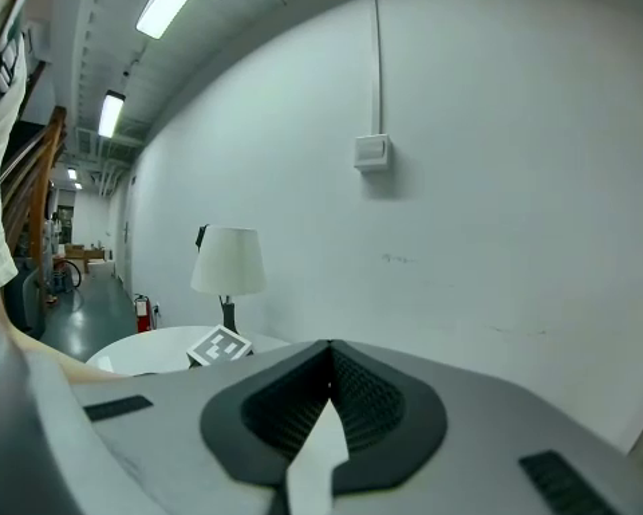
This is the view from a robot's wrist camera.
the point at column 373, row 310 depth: 50.8 centimetres.
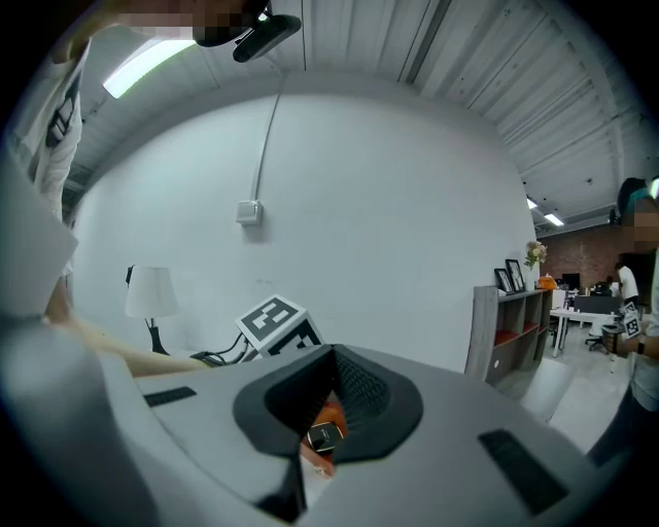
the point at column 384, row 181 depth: 61.2 centimetres.
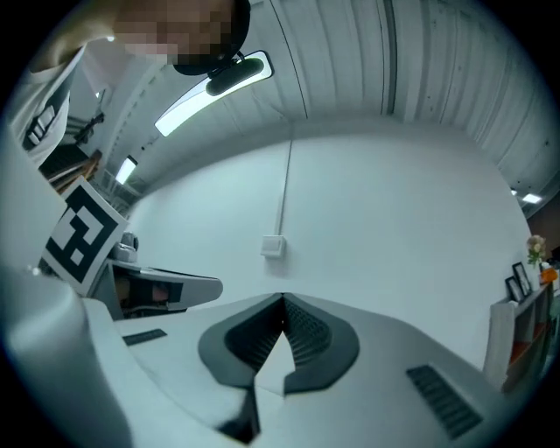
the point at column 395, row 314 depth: 30.1 centimetres.
